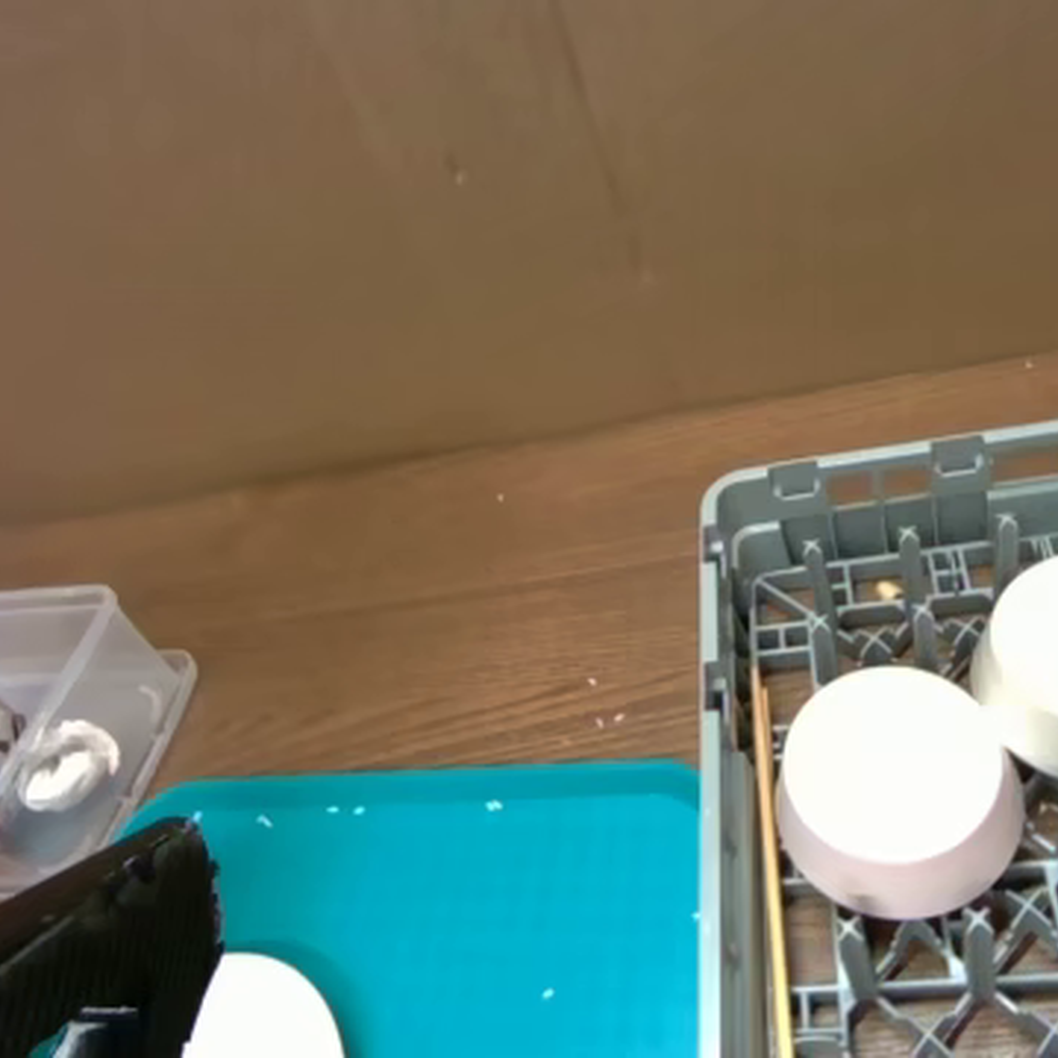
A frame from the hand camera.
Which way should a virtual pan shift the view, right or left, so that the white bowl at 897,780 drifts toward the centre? right
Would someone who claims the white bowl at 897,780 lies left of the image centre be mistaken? yes
